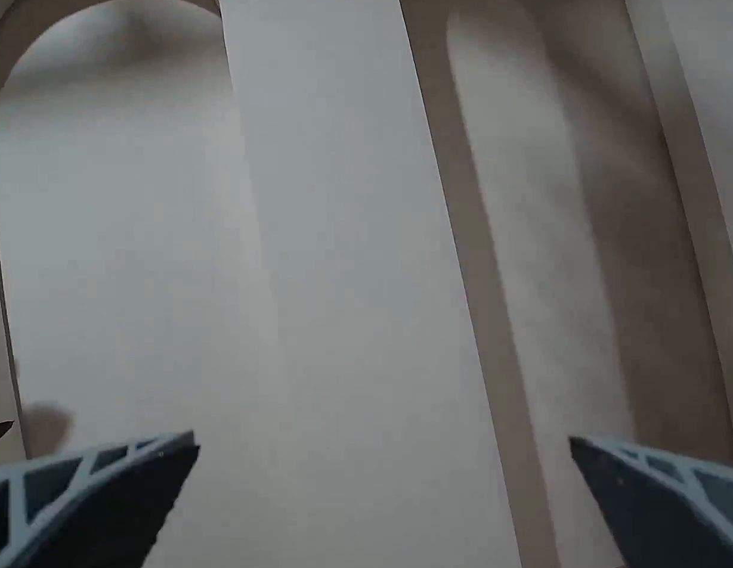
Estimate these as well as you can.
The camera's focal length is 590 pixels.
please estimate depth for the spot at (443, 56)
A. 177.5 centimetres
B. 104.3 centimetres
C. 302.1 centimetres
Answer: A
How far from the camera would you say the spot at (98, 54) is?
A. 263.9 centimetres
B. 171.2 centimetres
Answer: B
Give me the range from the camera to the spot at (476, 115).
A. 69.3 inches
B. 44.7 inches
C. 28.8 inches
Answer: A
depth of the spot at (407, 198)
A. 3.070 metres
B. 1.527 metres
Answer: B
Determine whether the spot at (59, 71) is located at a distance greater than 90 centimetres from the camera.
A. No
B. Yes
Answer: B
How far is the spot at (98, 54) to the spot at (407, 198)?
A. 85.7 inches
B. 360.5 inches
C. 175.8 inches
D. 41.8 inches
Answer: D
